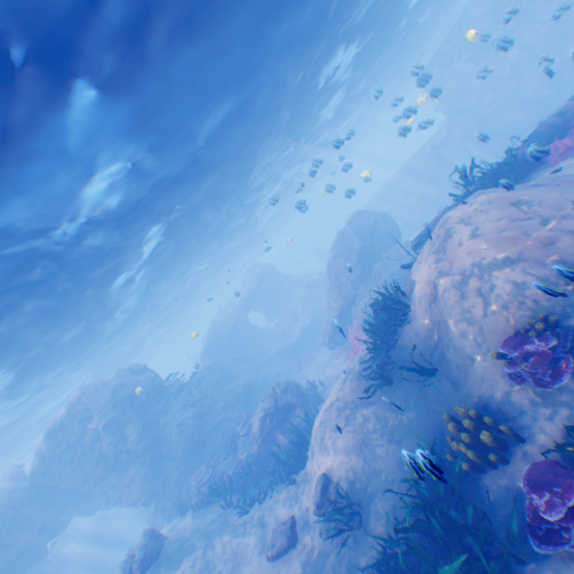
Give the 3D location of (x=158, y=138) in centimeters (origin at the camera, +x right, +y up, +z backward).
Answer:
(-467, 538, -1157)

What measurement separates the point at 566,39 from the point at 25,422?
47.1 m

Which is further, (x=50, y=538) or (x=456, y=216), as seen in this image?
(x=50, y=538)

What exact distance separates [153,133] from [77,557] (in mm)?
27135

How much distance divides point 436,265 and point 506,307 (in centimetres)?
209

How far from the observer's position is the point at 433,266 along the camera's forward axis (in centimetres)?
898

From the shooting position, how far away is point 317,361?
2464 centimetres

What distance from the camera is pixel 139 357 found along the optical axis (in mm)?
42386

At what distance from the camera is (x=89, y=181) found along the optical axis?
34.5ft

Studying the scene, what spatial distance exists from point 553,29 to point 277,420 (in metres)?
30.6

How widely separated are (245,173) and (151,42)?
12844 millimetres

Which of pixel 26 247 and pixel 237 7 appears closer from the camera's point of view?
pixel 237 7

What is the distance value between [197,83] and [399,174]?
27.7 m

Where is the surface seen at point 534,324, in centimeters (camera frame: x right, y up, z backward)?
(443, -67, -624)

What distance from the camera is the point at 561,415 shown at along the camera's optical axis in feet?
20.3

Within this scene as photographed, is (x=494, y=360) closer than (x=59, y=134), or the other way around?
(x=494, y=360)

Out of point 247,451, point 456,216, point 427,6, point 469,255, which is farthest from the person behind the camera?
point 427,6

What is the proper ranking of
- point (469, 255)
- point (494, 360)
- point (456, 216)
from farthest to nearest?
point (456, 216) > point (469, 255) > point (494, 360)

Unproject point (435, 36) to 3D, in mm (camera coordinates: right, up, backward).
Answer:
(15060, 25521, -33818)

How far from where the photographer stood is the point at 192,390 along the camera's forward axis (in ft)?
69.5

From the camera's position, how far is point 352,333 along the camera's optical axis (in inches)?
692

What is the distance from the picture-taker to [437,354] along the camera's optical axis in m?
8.71

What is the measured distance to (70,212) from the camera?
11.0 meters
